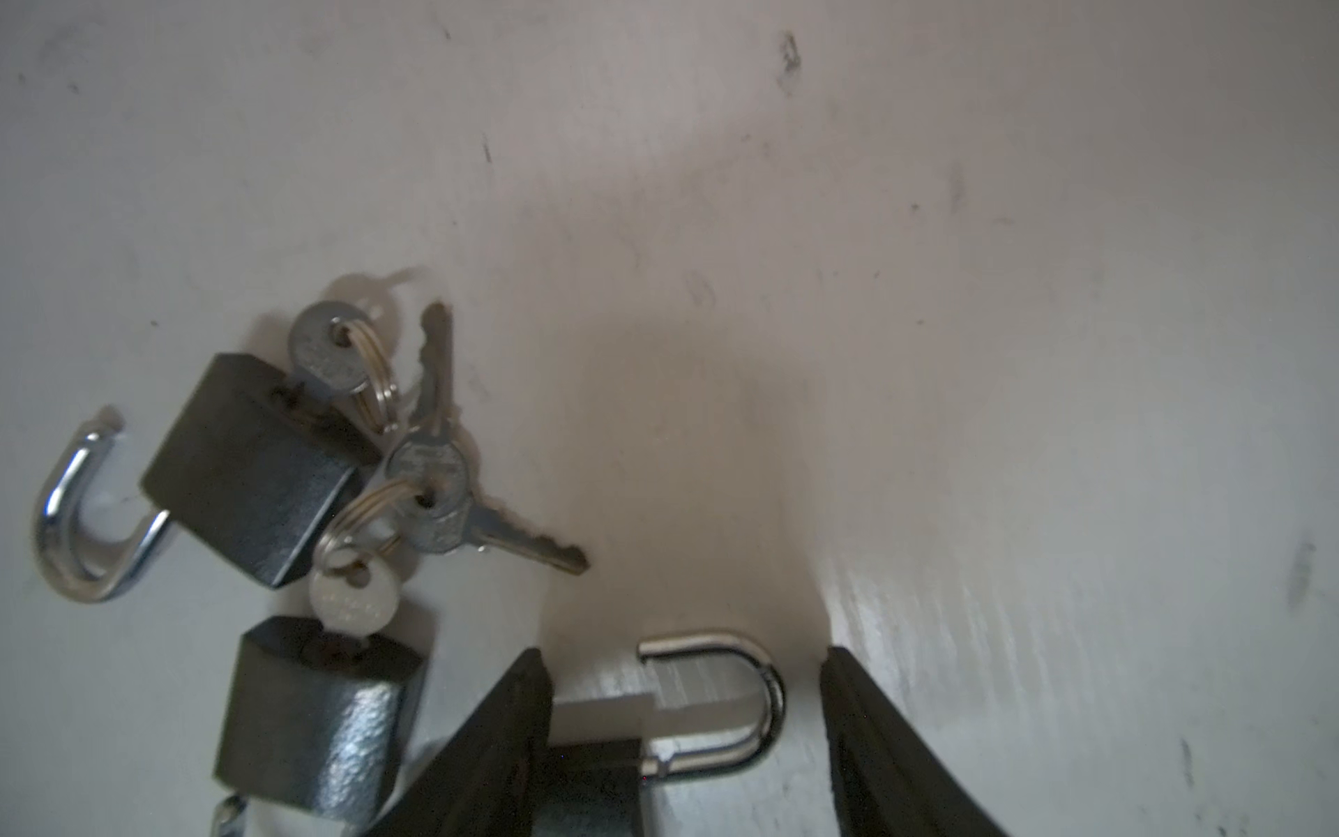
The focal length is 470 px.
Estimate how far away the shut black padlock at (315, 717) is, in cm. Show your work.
Real span ≈ 3.3 cm
Endpoints: (229, 694), (402, 740)
Apparent span = √((402 - 229)² + (740 - 694)²) = 179 px
Distance = focal length × real span / apparent span = 470 × 3.3 / 179 = 8.7 cm
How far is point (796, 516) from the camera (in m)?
0.096
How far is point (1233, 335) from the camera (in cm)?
9.2
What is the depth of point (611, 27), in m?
0.088
